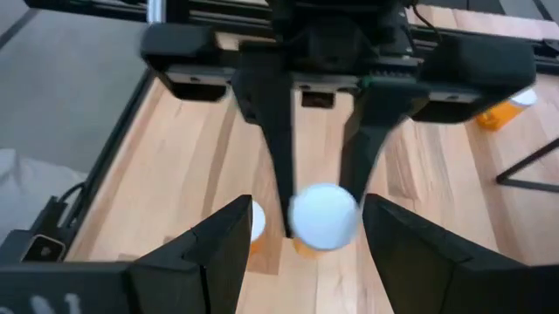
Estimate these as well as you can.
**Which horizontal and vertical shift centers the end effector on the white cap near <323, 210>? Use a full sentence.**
In the wrist camera view, aligning the jaws with the white cap near <323, 210> takes a move of 0.5 cm to the right and 0.2 cm down.

